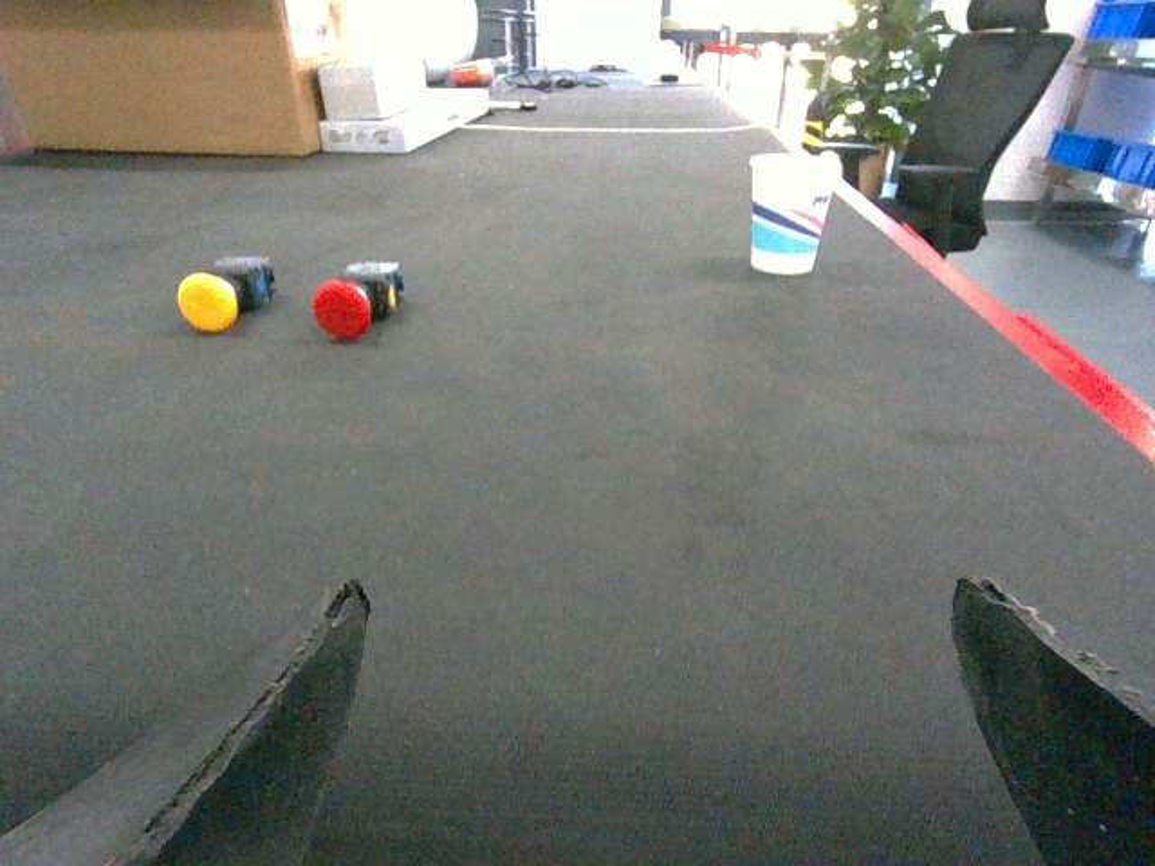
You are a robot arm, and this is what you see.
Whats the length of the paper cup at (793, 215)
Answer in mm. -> 103 mm
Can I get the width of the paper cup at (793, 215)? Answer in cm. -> 6.3 cm
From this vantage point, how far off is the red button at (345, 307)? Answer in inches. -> 19.2 in
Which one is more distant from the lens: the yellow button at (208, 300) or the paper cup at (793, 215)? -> The paper cup
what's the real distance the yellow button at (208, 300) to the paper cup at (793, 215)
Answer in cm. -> 46.6 cm
